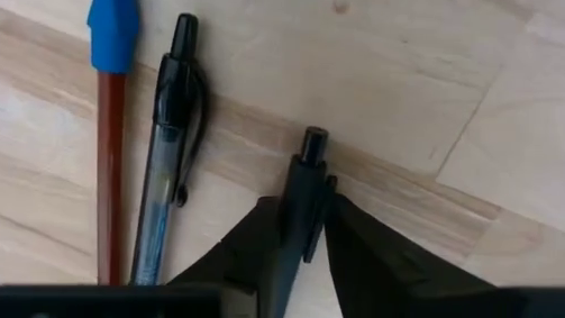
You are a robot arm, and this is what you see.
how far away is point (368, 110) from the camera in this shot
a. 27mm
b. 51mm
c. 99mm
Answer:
c.
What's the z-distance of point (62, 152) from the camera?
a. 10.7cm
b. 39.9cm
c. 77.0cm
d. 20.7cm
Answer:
a.
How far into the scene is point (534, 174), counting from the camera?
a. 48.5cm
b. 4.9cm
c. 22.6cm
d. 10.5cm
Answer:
d.
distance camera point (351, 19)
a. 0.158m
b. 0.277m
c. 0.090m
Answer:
c.
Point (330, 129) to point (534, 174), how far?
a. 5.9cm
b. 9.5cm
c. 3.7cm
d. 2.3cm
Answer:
a.
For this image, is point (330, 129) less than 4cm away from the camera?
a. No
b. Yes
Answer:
a.
